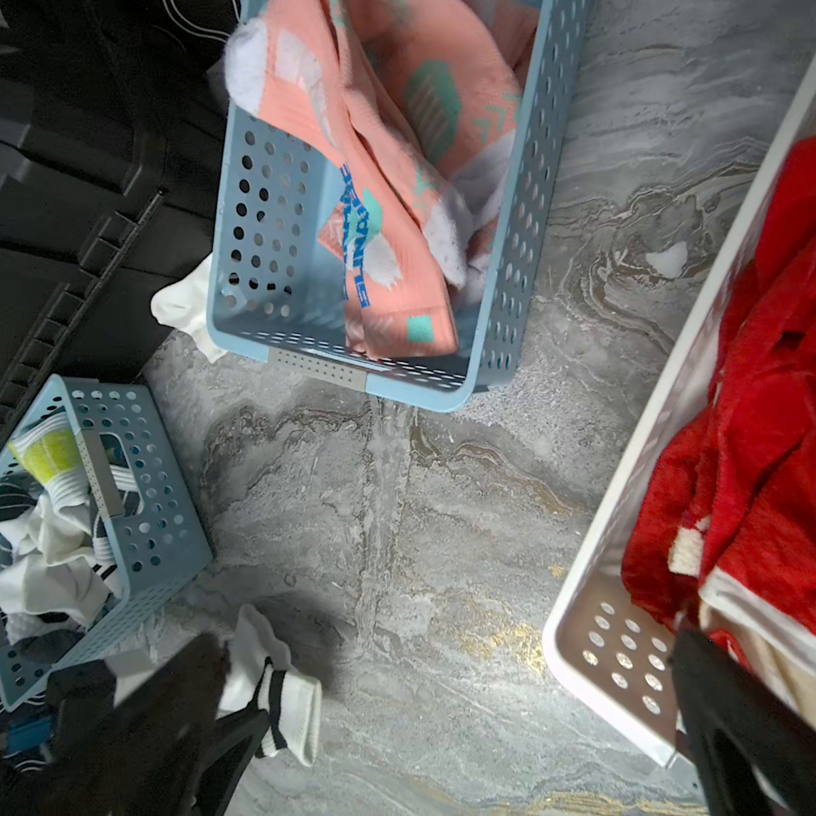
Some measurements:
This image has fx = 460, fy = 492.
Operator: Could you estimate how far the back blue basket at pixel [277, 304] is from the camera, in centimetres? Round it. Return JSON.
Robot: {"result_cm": 36}
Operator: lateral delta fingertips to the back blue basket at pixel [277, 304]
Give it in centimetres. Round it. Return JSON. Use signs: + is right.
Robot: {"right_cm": -14}
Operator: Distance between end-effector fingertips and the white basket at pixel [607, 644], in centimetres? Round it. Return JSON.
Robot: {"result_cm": 17}
